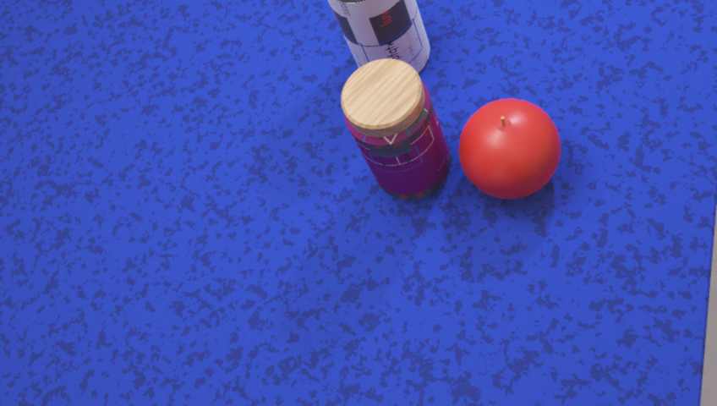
Question: Let me know the depth of the jar at (396, 128). Answer in inches.
Answer: Looks like 22.3 in.

Question: I'd like to know the distance between pixel (406, 52) and the jar at (396, 128). Answer in inches.
Answer: About 5.3 in, straight-line.

Question: Is pixel (357, 42) less than 64 in from the camera? Return a boolean.
Answer: True

Question: depth from camera for pixel (430, 154)
Answer in inches.
Answer: 24.1 in, roughly.

Question: How far does the camera sit from pixel (406, 52), in inches?
Answer: About 26.7 in from the camera.

Question: how far is it pixel (670, 174) to pixel (430, 154)
Answer in inches.
Answer: Around 7.1 in.

